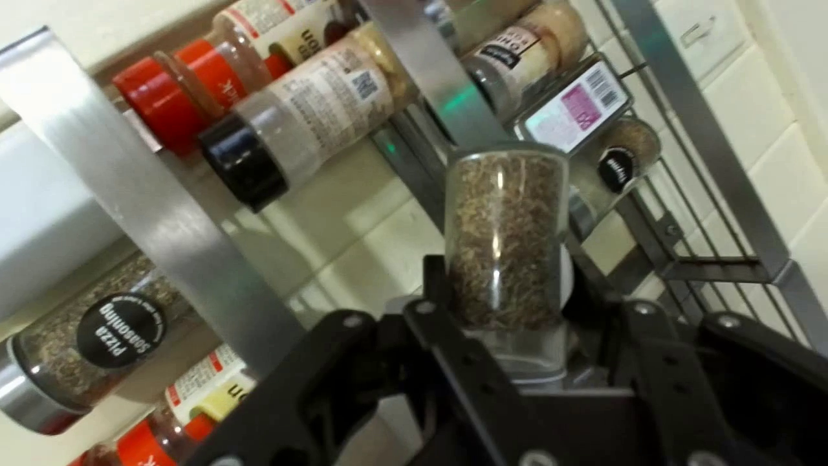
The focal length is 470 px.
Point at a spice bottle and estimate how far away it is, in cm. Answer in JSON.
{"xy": [507, 226], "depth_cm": 14.9}
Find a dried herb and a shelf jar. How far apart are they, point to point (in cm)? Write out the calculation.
Dried herb: at (507, 259), depth ≈ 14.9 cm
Shelf jar: at (122, 327), depth ≈ 19.2 cm
Difference across the image ≈ 15.0 cm
Depth difference = 19.2 - 14.9 = 4.3 cm
Total distance = sqrt(difference across the image^2 + depth difference^2) = sqrt(15.0^2 + 4.3^2) = 15.6 cm
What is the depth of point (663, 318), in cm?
12.1
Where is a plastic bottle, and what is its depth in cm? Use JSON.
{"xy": [528, 55], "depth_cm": 27.6}
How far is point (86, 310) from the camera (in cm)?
19.1
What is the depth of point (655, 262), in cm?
36.7
